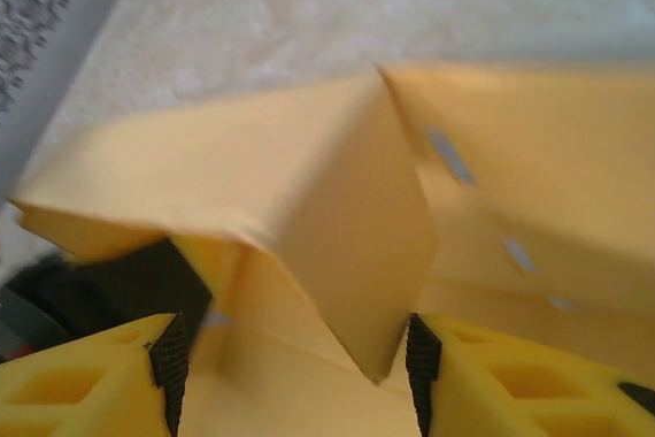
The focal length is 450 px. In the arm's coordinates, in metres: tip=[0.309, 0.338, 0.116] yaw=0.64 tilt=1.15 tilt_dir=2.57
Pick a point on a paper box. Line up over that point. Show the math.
Paper box: at (309, 200)
Spot straight below the gripper: (470, 383)
Offset right in the picture ≈ 0.025 m (measured parallel to the ground, though from here the point appears left of the landing spot)
Offset up in the picture ≈ 0.011 m
Picture right, in the arm's axes = (cos(yaw), sin(yaw)) = (cos(0.64), sin(0.64)) = (0.802, 0.597)
Picture up, in the arm's axes = (-sin(yaw), cos(yaw)) = (-0.597, 0.802)
Move = offset right × picture right + offset up × picture up = 0.025 × (0.802, 0.597) + 0.011 × (-0.597, 0.802) = (0.013, 0.024) m
New position = tip + move = (0.309, 0.338) + (0.013, 0.024) = (0.322, 0.362) m
Distance to move = √(0.013² + 0.024²) = 0.027 m
Lined up to begin with (within 0.02 m)? 0.027 ≥ 0.02, so no
